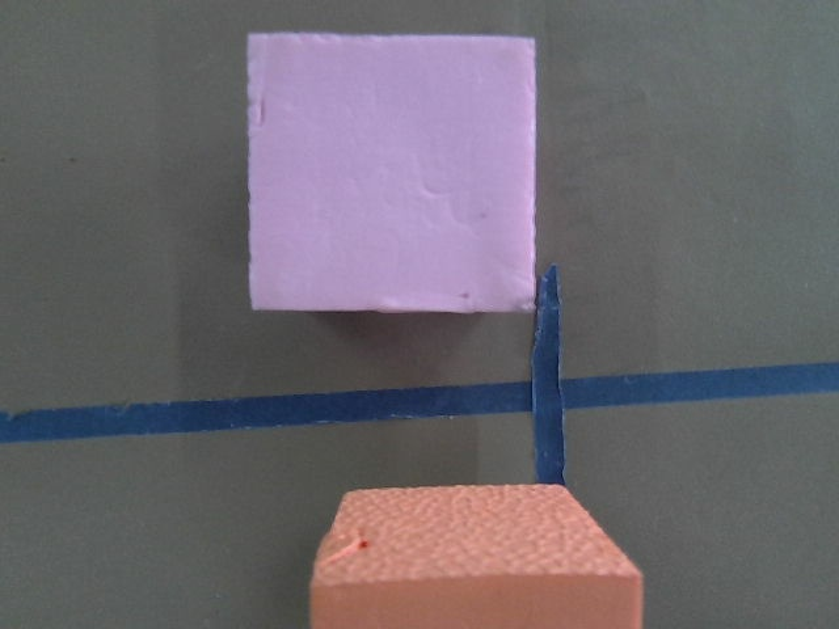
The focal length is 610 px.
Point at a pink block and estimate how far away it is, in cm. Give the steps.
Position in the image: (393, 171)
Endpoints: (248, 172), (535, 172)
Size in pixels = 535 - 248 = 287 px
Actual size: about 6.1 cm
Distance from the camera = focal length * actual size / size in pixels = 610 * 6.1 / 287 = 13.0 cm
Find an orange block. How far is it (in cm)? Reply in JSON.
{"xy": [475, 558], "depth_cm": 11.3}
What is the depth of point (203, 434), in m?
0.186
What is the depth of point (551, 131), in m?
0.189
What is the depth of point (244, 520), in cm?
18.8
